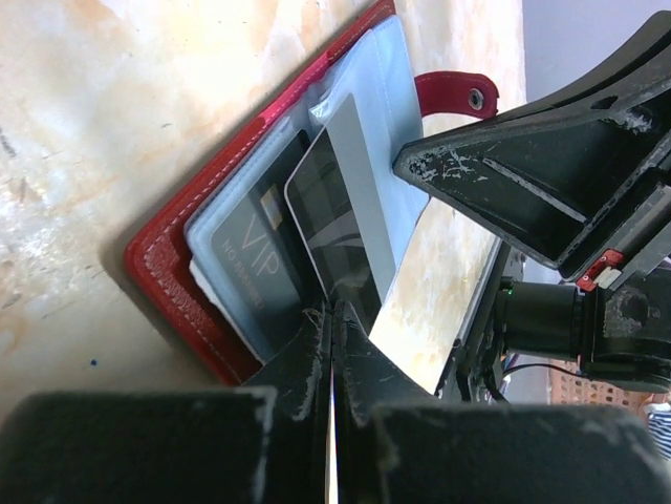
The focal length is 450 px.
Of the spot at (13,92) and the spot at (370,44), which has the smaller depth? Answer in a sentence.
Depth-wise, of the spot at (13,92) and the spot at (370,44), the nearer is the spot at (13,92).
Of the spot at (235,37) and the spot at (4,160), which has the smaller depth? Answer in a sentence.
Depth-wise, of the spot at (235,37) and the spot at (4,160), the nearer is the spot at (4,160).
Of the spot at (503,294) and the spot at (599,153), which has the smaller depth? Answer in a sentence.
Depth-wise, of the spot at (503,294) and the spot at (599,153), the nearer is the spot at (599,153).
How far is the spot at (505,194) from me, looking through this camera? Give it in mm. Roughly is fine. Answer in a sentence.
In camera coordinates, the spot at (505,194) has a depth of 190 mm.
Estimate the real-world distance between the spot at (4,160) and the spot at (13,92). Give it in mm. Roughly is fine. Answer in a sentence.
Between the spot at (4,160) and the spot at (13,92), the distance is 12 mm.
